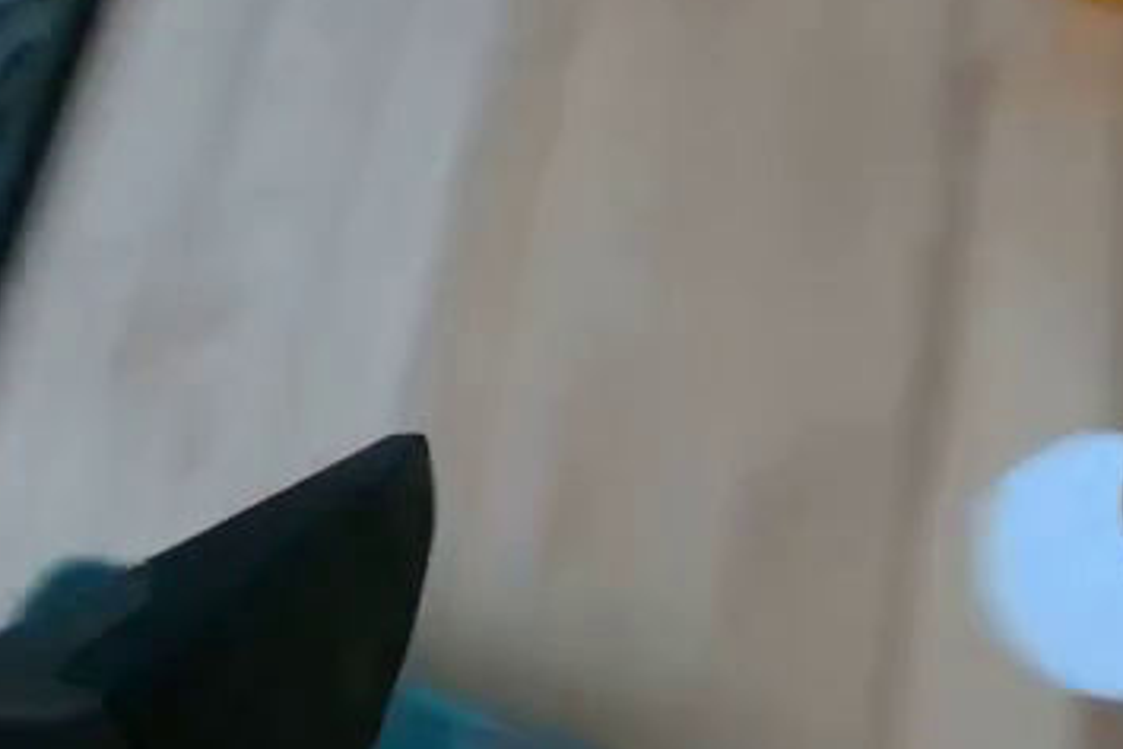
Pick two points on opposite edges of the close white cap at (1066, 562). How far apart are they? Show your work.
True span ~ 4.2 cm
Edge pixels: (1040, 456), (1099, 697)
Apparent span = sqrt((1099 - 1040)**2 + (697 - 456)**2) = 248 px
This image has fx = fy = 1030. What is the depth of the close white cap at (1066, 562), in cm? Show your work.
Distance = focal length * true span / apparent span = 1030 * 4.2 / 248 = 17.4 cm
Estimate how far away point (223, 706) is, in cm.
6.8
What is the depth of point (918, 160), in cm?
29.4
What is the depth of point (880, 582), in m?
0.261
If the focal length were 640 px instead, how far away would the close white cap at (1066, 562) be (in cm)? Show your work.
Distance = focal length * true span / apparent span = 640 * 4.2 / 248 = 10.8 cm
